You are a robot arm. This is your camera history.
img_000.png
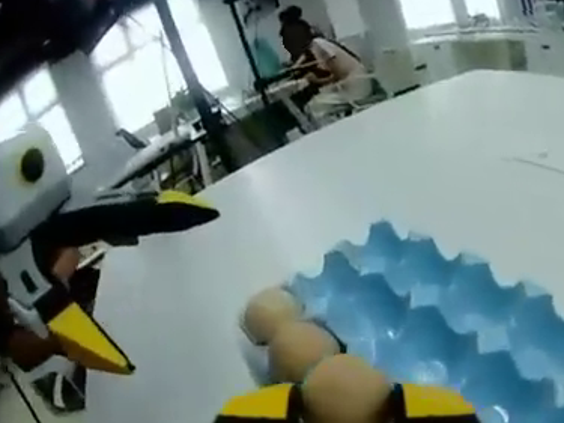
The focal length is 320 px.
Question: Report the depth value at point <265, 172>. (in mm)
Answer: About 577 mm

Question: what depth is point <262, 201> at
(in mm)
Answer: About 468 mm

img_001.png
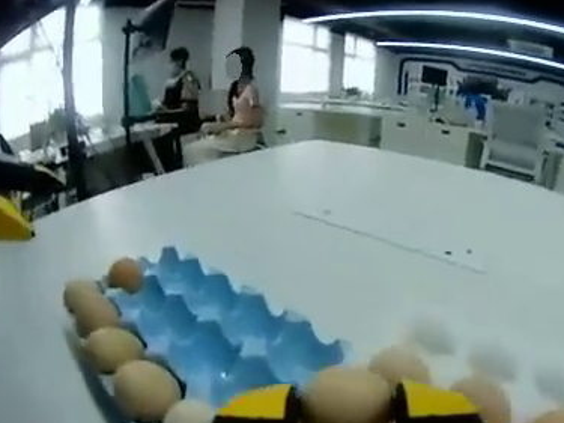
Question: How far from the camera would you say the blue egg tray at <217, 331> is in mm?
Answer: About 211 mm

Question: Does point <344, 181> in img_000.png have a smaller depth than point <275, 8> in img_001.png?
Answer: Yes

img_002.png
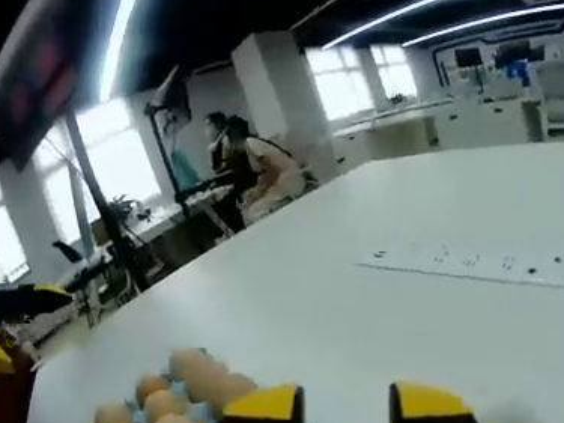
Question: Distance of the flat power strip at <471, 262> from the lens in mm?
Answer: About 286 mm

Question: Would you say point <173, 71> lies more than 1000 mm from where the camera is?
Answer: Yes

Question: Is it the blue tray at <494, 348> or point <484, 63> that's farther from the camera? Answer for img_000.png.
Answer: Point <484, 63>

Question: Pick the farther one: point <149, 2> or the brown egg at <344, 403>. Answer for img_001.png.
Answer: Point <149, 2>

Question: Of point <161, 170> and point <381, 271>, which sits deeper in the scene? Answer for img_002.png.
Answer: Point <161, 170>

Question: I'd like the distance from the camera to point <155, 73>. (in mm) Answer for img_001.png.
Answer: About 4006 mm

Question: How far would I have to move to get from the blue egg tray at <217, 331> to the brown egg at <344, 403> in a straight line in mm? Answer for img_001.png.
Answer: About 136 mm

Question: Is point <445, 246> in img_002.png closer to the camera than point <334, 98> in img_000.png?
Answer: Yes

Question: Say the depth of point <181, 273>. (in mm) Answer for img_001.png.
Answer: About 304 mm

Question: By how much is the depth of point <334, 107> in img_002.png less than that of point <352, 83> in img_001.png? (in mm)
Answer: 939 mm

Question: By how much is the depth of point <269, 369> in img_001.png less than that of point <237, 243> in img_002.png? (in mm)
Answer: 541 mm

